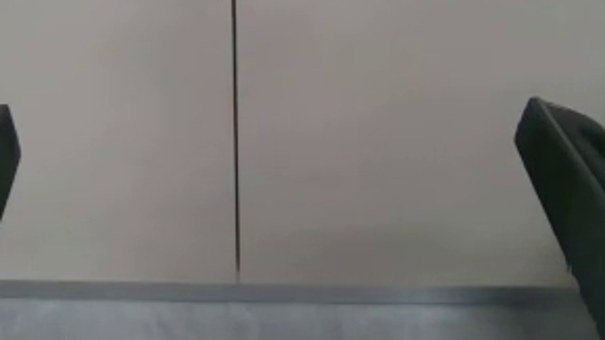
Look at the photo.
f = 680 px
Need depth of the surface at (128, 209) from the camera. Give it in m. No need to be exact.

The depth is 0.62 m.

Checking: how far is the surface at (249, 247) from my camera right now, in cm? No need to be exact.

Maybe 67 cm.

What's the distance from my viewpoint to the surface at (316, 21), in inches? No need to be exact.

Maybe 20 in.

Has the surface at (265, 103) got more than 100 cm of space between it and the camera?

No

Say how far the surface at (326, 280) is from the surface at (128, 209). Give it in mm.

Just about 226 mm.

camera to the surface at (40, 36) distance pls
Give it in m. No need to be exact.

About 0.48 m.

